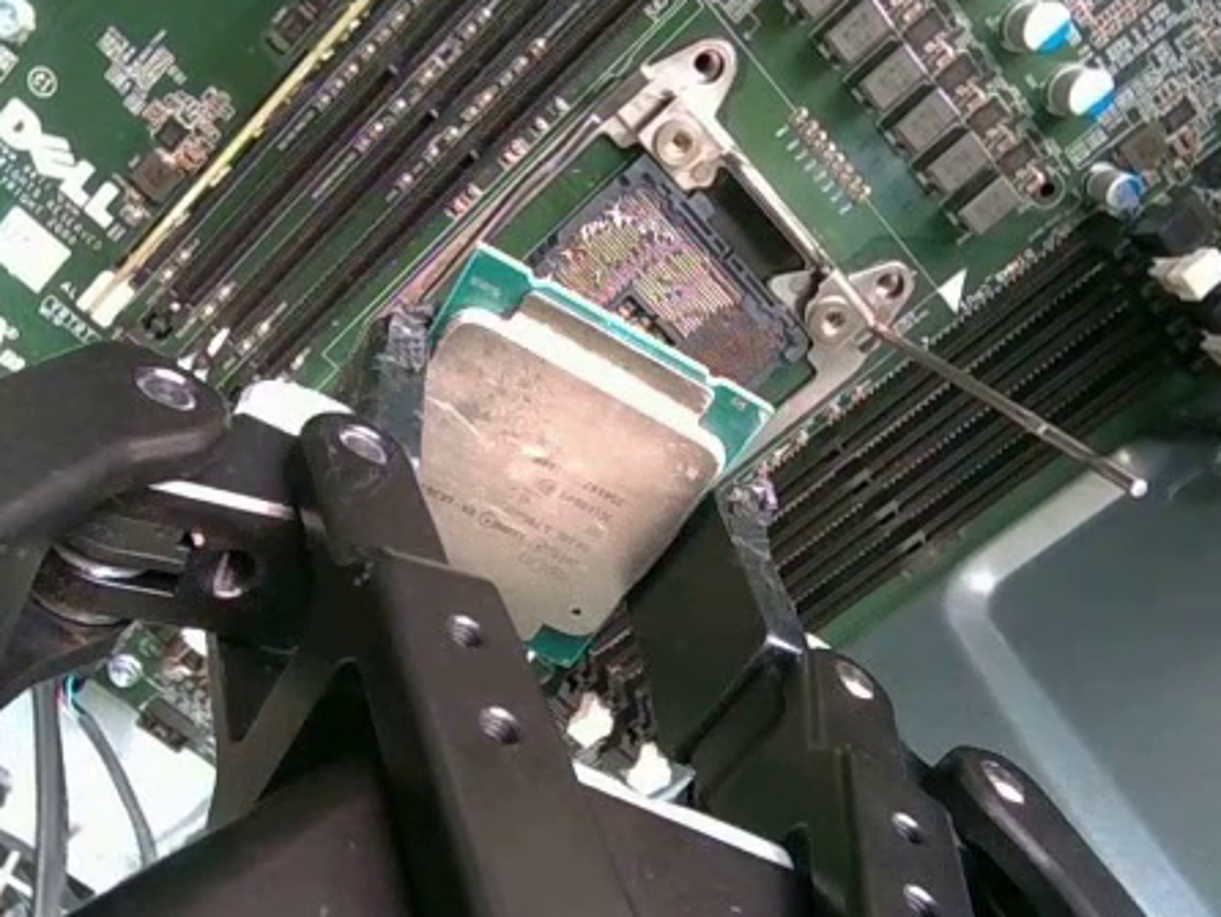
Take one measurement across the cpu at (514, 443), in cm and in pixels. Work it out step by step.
Actual size ≈ 4.0 cm
Edge pixels: (423, 390), (671, 535)
Size in pixels = √((671 - 423)² + (535 - 390)²) = 287 px
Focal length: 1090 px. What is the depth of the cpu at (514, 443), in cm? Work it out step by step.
Depth = focal length · actual size / size in pixels = 1090 · 4.0 / 287 = 15.2 cm
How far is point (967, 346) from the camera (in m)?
0.216
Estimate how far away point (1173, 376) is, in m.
0.218
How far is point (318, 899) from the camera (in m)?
0.068
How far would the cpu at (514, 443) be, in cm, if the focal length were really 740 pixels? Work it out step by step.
Depth = focal length · actual size / size in pixels = 740 · 4.0 / 287 = 10.3 cm
